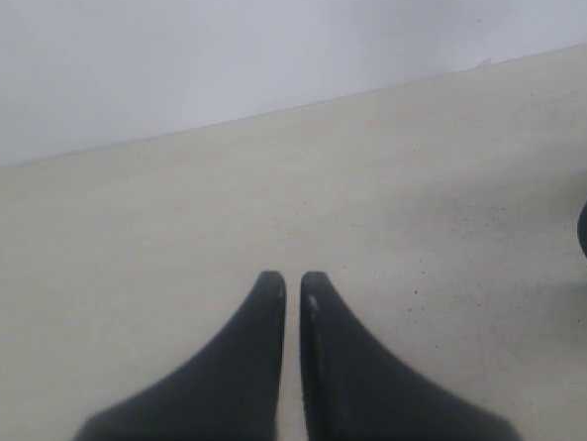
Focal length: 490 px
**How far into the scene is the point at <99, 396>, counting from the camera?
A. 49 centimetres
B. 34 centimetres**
B

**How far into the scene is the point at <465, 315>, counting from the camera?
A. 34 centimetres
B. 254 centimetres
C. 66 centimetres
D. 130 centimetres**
A

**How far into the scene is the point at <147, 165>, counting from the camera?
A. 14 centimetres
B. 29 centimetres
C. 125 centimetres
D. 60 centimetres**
D

